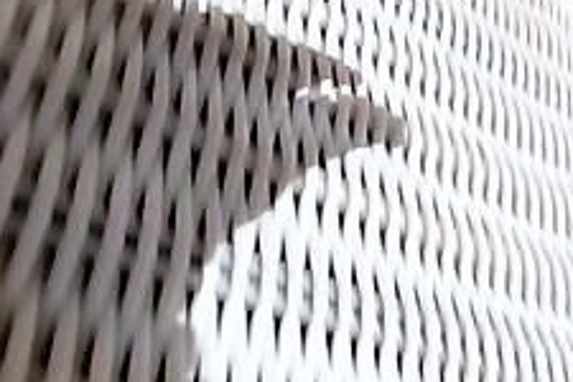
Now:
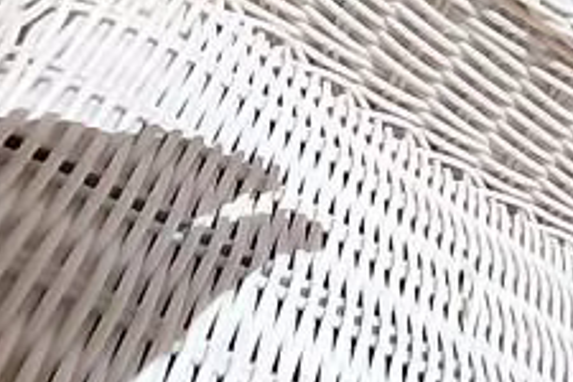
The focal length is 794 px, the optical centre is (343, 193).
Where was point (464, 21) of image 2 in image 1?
out of view
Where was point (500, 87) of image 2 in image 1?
out of view
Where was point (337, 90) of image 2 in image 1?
out of view
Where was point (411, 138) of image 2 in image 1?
out of view
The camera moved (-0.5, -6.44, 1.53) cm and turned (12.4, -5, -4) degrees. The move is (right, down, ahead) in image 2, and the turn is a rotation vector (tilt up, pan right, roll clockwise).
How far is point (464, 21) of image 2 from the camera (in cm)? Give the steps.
In image 1: out of view, so can't triangulate
Depth ≈ 25.5 cm
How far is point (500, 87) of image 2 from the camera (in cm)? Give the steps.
In image 1: out of view, so can't triangulate
Depth ≈ 26.7 cm
